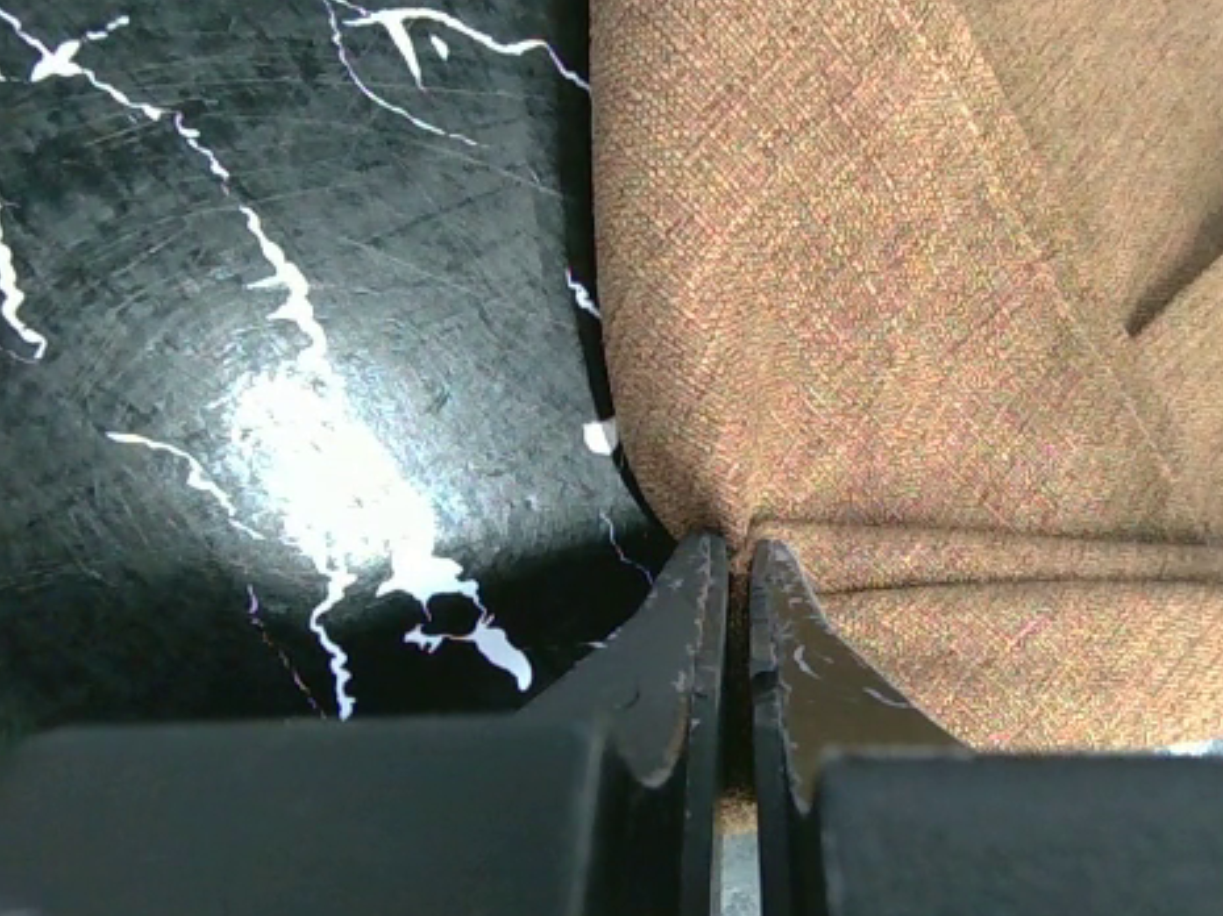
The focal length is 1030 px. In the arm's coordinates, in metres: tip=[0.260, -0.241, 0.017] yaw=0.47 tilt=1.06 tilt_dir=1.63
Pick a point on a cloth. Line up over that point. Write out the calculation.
Cloth: pixel (1034, 122)
Spot straight below the gripper: (748, 566)
Offset right in the picture ≈ 0.064 m
Offset up in the picture ≈ 0.080 m
Picture right, in the arm's axes = (cos(yaw), sin(yaw)) = (cos(0.47), sin(0.47)) = (0.892, 0.453)
Picture up, in the arm's axes = (-sin(yaw), cos(yaw)) = (-0.453, 0.892)
Move = offset right * picture right + offset up * picture up = 0.064 * (0.892, 0.453) + 0.080 * (-0.453, 0.892) = (0.021, 0.100) m
Target = tip + move = (0.260, -0.241) + (0.021, 0.100) = (0.281, -0.141) m
Distance to move = sqrt(0.021^2 + 0.100^2) = 0.102 m
Lined up before moving (within 0.02 m)? 0.102 >= 0.02, so no
